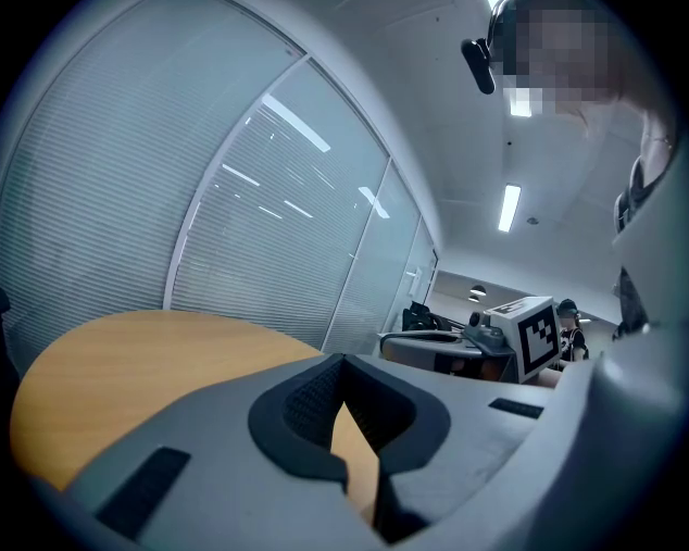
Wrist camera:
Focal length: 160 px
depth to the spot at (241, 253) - 0.73 m
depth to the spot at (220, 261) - 0.67 m
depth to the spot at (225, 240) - 0.66 m
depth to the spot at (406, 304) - 2.70 m
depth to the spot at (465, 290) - 4.04 m
